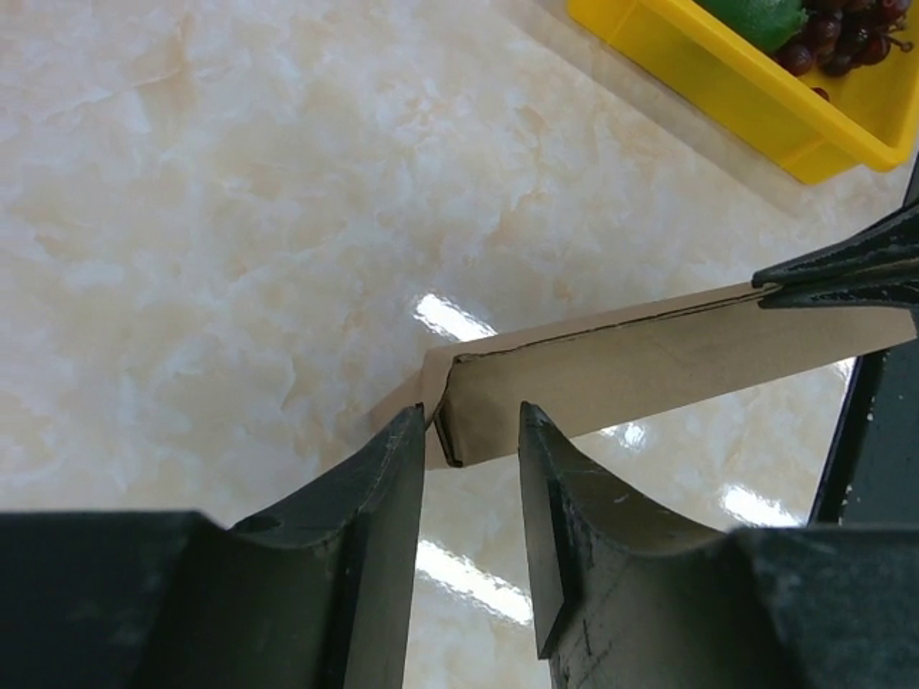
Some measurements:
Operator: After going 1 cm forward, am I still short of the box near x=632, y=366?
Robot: yes
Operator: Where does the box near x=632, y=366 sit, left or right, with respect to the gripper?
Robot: right
